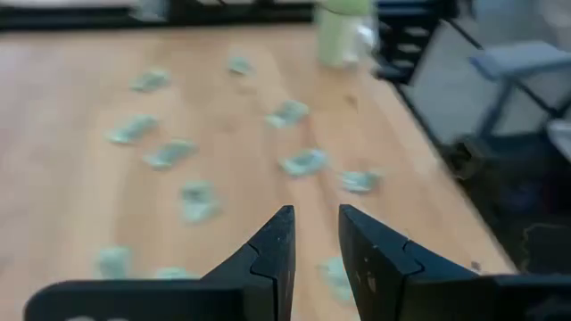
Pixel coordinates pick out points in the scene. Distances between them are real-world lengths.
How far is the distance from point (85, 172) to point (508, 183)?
20.84 inches

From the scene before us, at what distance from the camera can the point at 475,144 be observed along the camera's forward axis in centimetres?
34.9

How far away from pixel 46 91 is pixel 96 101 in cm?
8.9

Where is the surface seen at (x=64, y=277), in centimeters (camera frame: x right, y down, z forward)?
(-21.5, 11.0, 27.6)

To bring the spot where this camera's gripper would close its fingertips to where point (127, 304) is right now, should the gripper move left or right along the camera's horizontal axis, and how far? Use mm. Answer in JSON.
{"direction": "left", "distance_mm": 30}

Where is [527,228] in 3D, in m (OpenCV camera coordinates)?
(0.286, 0.078, 0.341)

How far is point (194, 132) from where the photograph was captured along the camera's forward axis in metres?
0.42

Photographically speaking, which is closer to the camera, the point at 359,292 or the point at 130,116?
the point at 359,292

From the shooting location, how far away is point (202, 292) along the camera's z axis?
3.5 centimetres

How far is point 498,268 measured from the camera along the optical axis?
0.999 ft

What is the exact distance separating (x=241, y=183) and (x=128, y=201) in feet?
0.43

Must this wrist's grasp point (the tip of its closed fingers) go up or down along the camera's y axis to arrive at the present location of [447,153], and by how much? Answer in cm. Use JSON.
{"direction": "up", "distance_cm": 3.2}

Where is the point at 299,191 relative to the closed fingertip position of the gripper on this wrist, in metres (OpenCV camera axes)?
(0.004, 0.015, 0.243)

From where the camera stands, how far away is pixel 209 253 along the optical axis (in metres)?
0.30

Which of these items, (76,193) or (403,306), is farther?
(76,193)

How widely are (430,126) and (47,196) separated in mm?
546

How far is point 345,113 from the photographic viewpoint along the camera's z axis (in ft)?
1.56

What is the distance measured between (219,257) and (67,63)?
477mm

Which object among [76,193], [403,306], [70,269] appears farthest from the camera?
[76,193]

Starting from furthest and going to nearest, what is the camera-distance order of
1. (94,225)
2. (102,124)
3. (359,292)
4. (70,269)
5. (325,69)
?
(325,69) > (102,124) > (94,225) > (70,269) > (359,292)

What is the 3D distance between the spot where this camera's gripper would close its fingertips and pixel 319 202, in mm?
237

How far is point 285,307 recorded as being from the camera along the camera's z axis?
7.5 cm

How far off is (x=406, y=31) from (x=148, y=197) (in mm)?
745

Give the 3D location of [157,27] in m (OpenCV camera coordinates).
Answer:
(-0.278, -0.290, 0.610)

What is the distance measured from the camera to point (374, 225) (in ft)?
0.28

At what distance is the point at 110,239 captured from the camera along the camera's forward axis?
302mm

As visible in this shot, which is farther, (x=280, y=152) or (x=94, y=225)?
(x=280, y=152)
